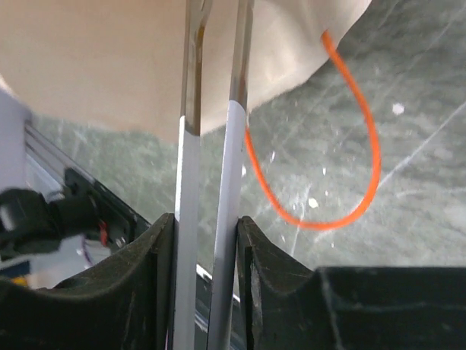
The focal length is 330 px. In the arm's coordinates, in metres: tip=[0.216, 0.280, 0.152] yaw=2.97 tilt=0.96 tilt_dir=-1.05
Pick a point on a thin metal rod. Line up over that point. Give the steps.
Thin metal rod: at (218, 342)
Spot straight below the gripper: (341, 179)
Offset right in the image: about 0.031 m, after correcting for the viewing angle (in raw pixels, the point is left of the landing spot)
Offset up in the image: about -0.031 m
Image right, in the arm's axes = (cos(yaw), sin(yaw)) = (cos(2.97), sin(2.97)) = (-0.985, 0.171)
Image up, in the arm's axes = (-sin(yaw), cos(yaw)) = (-0.171, -0.985)
Move = offset right * image right + offset up * image up = 0.031 * (-0.985, 0.171) + (-0.031) * (-0.171, -0.985) = (-0.025, 0.036) m
Goal = tip + move = (0.216, 0.280) + (-0.025, 0.036) = (0.191, 0.316) m
Length of the move = sqrt((-0.025)^2 + 0.036^2) = 0.044 m
Lined up already (within 0.02 m)? 0.044 >= 0.02, so no
